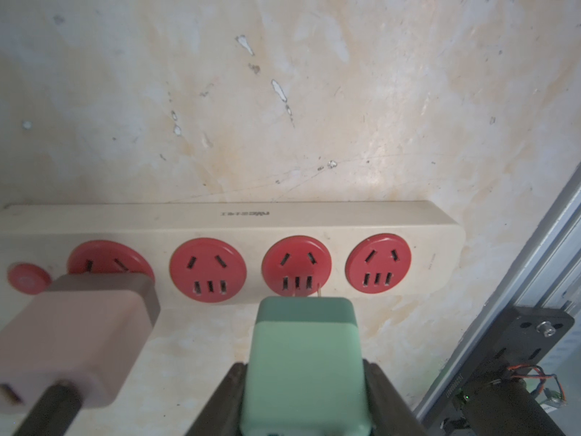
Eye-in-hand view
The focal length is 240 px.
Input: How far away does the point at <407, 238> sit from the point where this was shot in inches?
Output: 5.1 in.
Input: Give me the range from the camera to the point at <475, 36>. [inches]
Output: 4.6 in.
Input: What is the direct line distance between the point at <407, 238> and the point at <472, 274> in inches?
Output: 3.9 in.
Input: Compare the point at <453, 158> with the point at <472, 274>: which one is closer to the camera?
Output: The point at <453, 158>.
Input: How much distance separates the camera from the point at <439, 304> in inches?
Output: 7.5 in.
